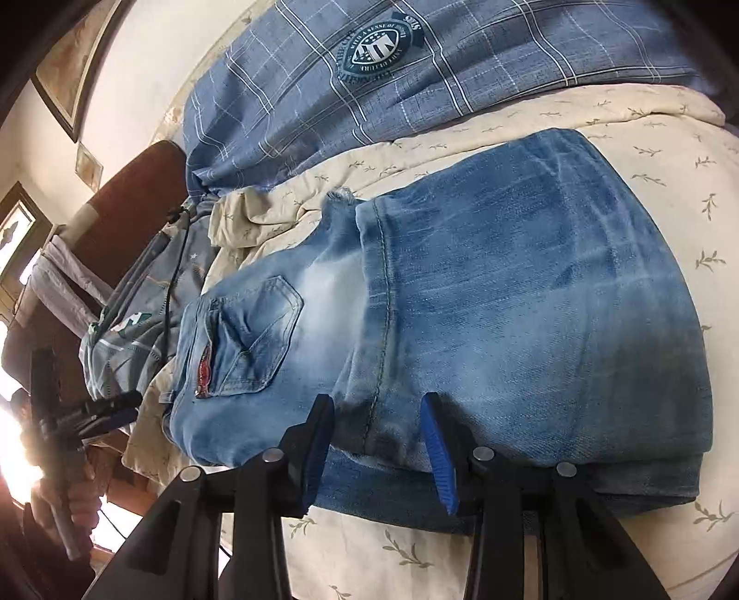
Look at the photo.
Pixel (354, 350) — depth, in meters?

0.148m

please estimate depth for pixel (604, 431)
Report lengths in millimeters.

70mm

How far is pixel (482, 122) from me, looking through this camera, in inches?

10.2in

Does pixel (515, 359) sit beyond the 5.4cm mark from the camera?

yes

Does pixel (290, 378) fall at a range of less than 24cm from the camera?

yes

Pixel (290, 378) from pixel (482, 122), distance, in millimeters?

346mm

